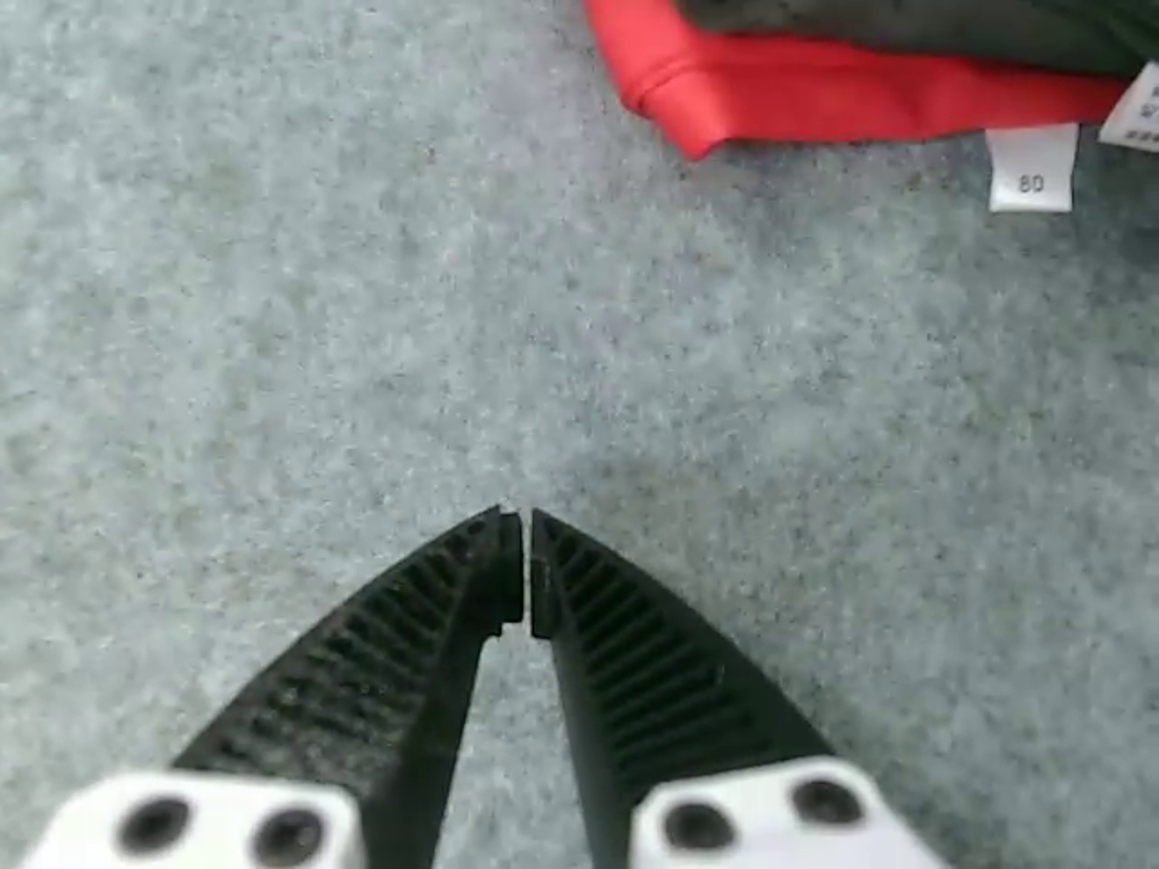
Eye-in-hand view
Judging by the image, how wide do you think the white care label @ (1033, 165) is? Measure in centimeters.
1.3 centimeters
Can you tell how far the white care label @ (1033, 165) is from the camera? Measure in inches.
5.4 inches
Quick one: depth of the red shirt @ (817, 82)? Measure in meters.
0.128 meters
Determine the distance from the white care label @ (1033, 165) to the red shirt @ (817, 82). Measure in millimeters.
41 millimeters
